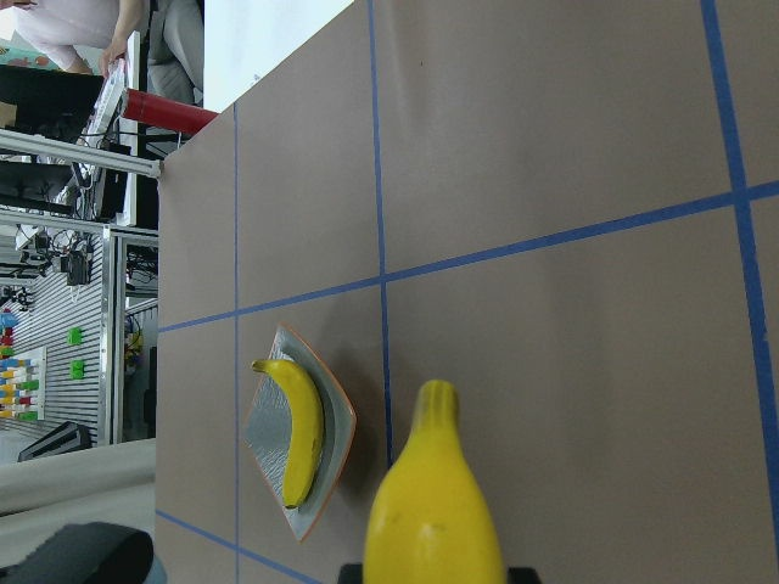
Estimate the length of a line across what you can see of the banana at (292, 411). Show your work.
Actual span ≈ 16.3 cm
Endpoints: (281, 360), (310, 488)
Span in the image = √((310 - 281)² + (488 - 360)²) = 131 px
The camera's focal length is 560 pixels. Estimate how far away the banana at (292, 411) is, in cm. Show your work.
Depth = focal length · actual span / span in the image = 560 · 16.3 / 131 = 69.7 cm
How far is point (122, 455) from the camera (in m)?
1.674
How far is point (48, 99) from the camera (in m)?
1.893
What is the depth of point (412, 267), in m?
0.667
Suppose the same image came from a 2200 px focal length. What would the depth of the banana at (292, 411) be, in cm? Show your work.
Depth = focal length · actual span / span in the image = 2200 · 16.3 / 131 = 273.7 cm
